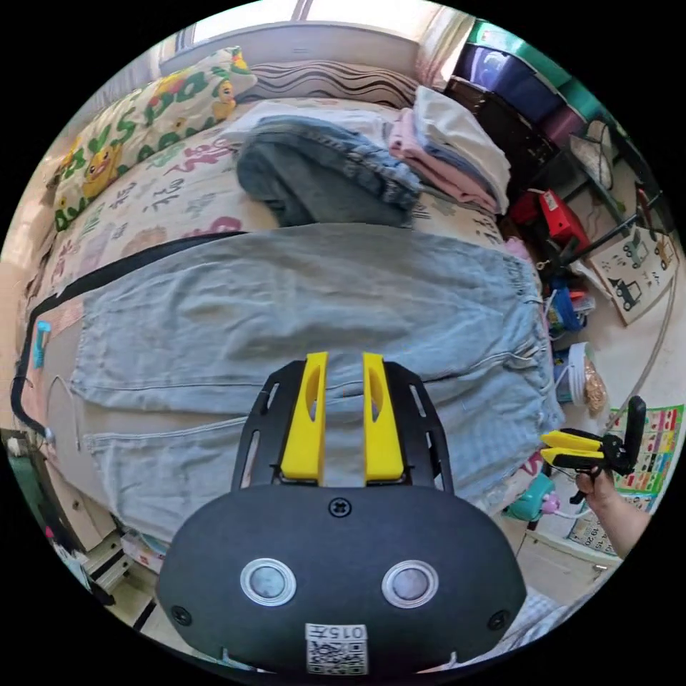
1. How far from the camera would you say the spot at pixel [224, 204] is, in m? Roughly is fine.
about 0.31 m
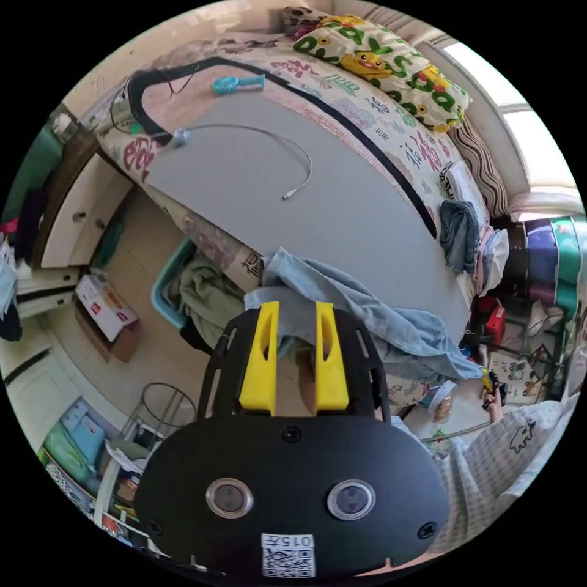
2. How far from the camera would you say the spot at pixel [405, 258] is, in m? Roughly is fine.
about 0.50 m
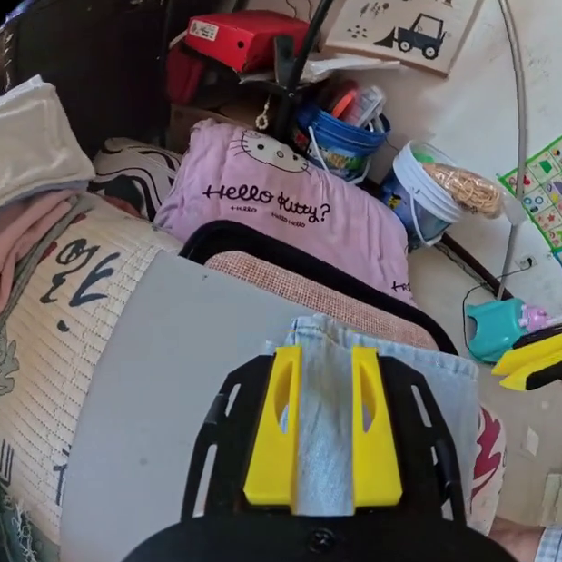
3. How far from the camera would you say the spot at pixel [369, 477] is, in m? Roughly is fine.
about 0.05 m
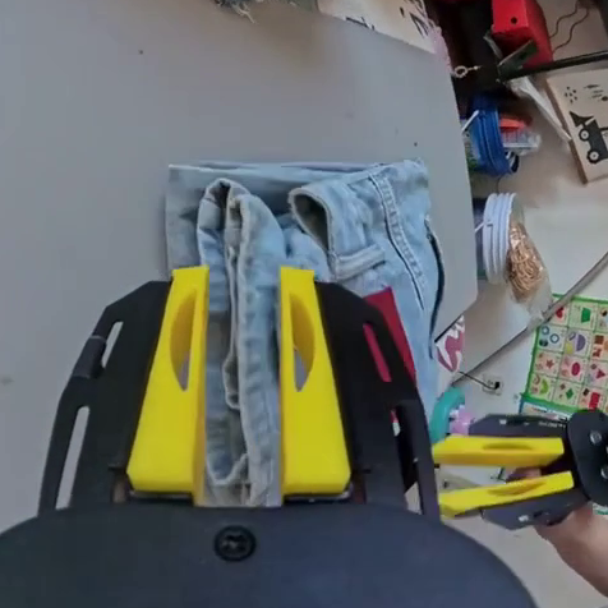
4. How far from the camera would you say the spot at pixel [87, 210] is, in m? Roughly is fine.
about 0.20 m
